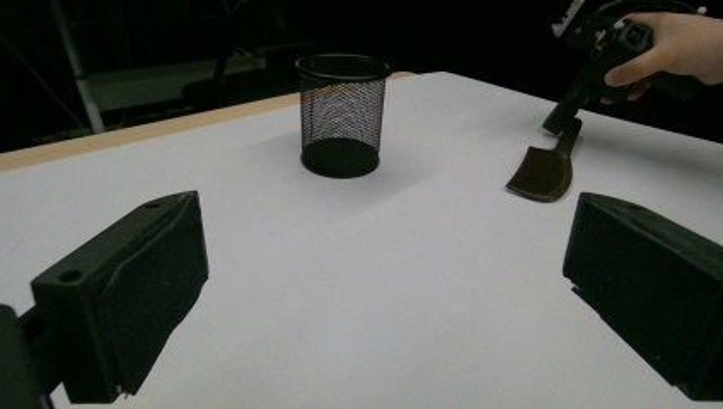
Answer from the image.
Query: What depth would a depth sensor at the camera report for the point at (529,176)?
[A] 38.2 cm
[B] 20.7 cm
Result: A
Query: What's the depth of the point at (57,128) in this frame?
[A] 161.9 cm
[B] 35.2 cm
[C] 16.4 cm
[D] 75.5 cm
Result: A
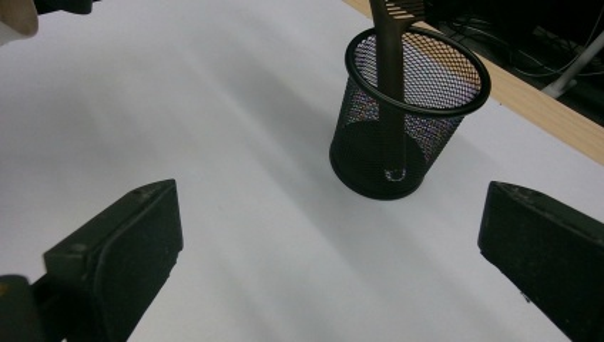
Query: What depth would a depth sensor at the camera report for the comb at (391,70)?
[A] 4.5 cm
[B] 9.7 cm
[C] 20.5 cm
Result: C
Query: What's the depth of the point at (600,133) in this frame?
[A] 34.2 cm
[B] 70.5 cm
Result: A
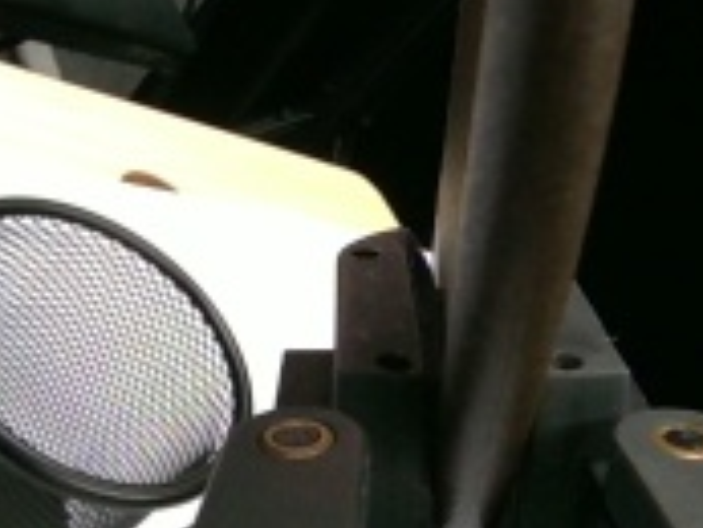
Query: What depth would a depth sensor at the camera report for the utensil at (538,127)?
[A] 6.0 cm
[B] 0.6 cm
[C] 1.3 cm
[D] 2.8 cm
Result: A
Query: What's the depth of the point at (14,46) in this frame?
[A] 37.5 cm
[B] 151.9 cm
[C] 75.5 cm
[D] 18.6 cm
Result: B
